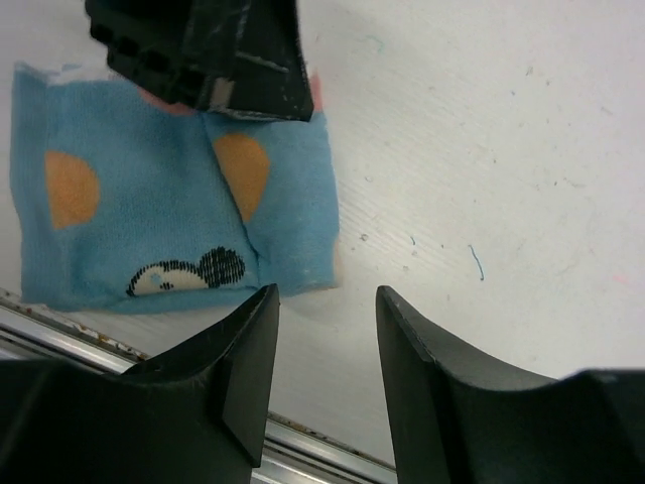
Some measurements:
Q1. Tell me the distance from the camera to point (36, 280).
(A) 0.179 meters
(B) 0.337 meters
A1. A

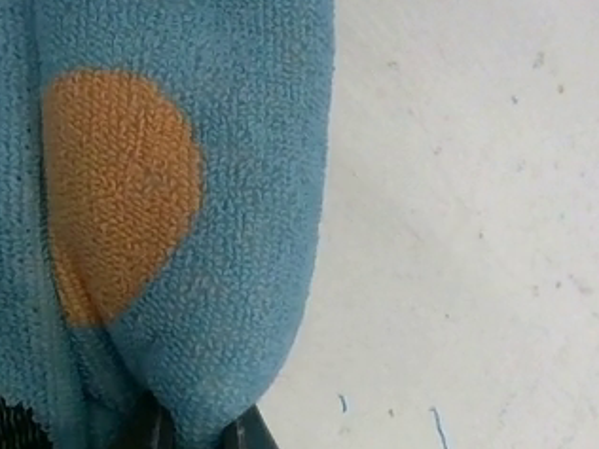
Q2. Tell me the distance from the camera to point (514, 290).
(A) 0.258 meters
(B) 0.126 meters
A2. A

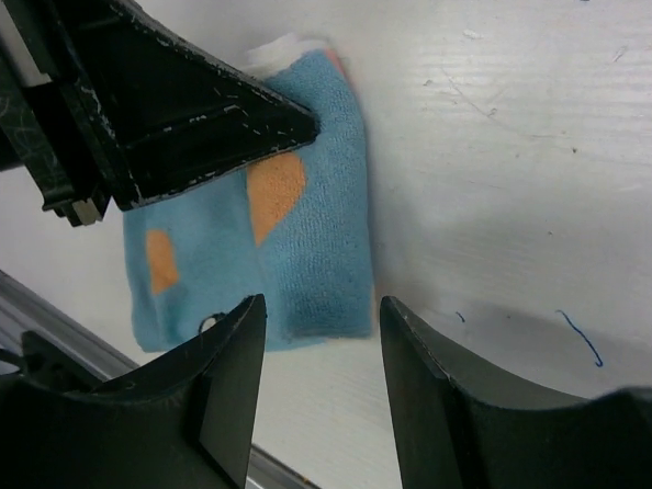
Q3. Tell me the distance from the camera to point (413, 151).
(A) 0.185 meters
(B) 1.134 meters
(C) 0.619 meters
(D) 0.338 meters
A3. A

